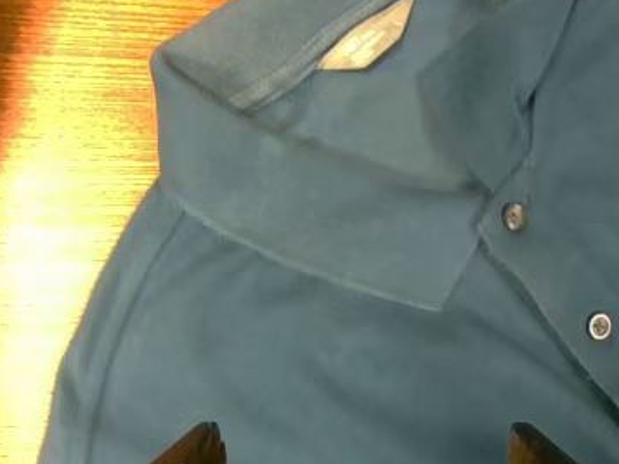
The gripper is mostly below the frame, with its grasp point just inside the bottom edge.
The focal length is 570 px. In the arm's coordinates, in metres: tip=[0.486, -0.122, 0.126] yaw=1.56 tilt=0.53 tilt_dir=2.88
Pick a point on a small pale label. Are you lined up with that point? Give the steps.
Small pale label: at (366, 42)
Where the gripper would land: (318, 354)
Gap right in the image ≈ 0.018 m
Gap up in the image ≈ 0.129 m
Image right, in the arm's axes = (cos(yaw), sin(yaw)) = (cos(1.56), sin(1.56)) = (0.011, 1.000)
Image up, in the arm's axes = (-sin(yaw), cos(yaw)) = (-1.000, 0.011)
Move = gap right × image right + gap up × image up = 0.018 × (0.011, 1.000) + 0.129 × (-1.000, 0.011) = (-0.129, 0.019) m
Goal = tip + move = (0.486, -0.122) + (-0.129, 0.019) = (0.357, -0.103) m
Distance to move = √((-0.129)² + 0.019²) = 0.130 m
Lined up (within 0.02 m)? 0.130 ≥ 0.02, so no
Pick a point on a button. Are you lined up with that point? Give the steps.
Button: at (514, 219)
Where the gripper would land: (318, 354)
Gap right in the image ≈ 0.082 m
Gap up in the image ≈ 0.058 m
Image right, in the arm's axes = (cos(yaw), sin(yaw)) = (cos(1.56), sin(1.56)) = (0.011, 1.000)
Image up, in the arm's axes = (-sin(yaw), cos(yaw)) = (-1.000, 0.011)
Move = gap right × image right + gap up × image up = 0.082 × (0.011, 1.000) + 0.058 × (-1.000, 0.011) = (-0.057, 0.083) m
Goal = tip + move = (0.486, -0.122) + (-0.057, 0.083) = (0.429, -0.039) m
Distance to move = √((-0.057)² + 0.083²) = 0.101 m
Lined up (within 0.02 m)? 0.101 ≥ 0.02, so no
